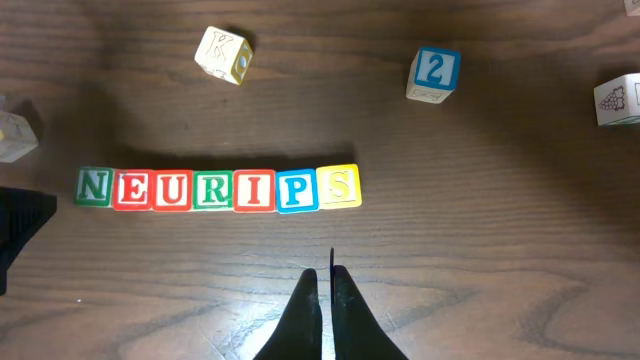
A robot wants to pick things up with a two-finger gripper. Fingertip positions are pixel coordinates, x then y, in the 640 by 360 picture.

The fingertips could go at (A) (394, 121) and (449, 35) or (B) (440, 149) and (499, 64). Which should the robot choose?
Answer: A

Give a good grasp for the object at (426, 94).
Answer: [[393, 77], [461, 84]]

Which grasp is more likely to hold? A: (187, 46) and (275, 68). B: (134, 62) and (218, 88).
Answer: A

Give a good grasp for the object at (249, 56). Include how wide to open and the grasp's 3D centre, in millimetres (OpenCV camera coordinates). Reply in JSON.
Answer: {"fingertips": [[184, 54], [271, 77]], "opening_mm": 76, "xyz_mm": [-73, -92, 265]}

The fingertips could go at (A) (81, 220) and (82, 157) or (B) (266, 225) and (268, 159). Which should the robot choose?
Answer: B

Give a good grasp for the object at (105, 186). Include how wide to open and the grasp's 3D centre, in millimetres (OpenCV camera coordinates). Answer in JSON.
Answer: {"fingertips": [[222, 223], [224, 160]], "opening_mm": 50, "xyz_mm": [-74, 10, 256]}

